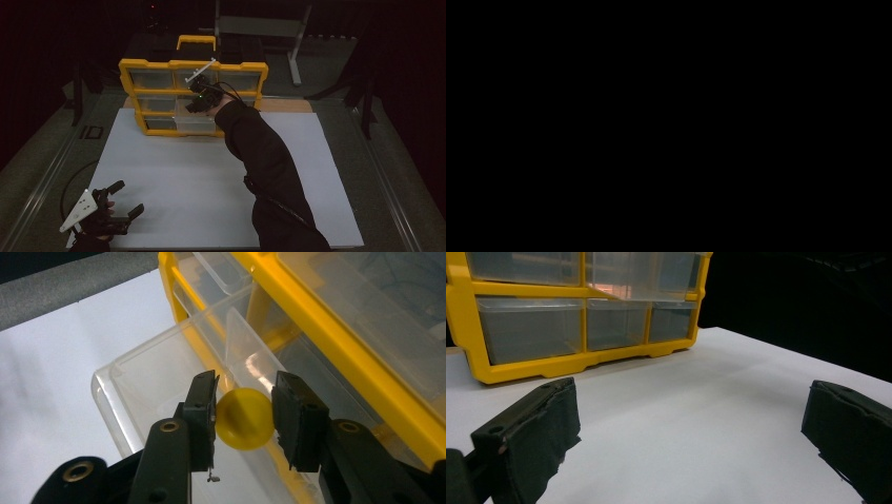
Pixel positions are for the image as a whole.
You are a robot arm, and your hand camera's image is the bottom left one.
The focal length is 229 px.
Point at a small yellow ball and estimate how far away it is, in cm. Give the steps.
Location: (244, 419)
Edge pixels: (245, 388), (245, 449)
Size in the image = 449 - 388 = 61 px
Physical size: about 2.3 cm
Depth = focal length * physical size / size in the image = 229 * 2.3 / 61 = 8.6 cm
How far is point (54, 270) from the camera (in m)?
1.159
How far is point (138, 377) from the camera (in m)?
0.115
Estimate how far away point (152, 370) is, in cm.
12.0
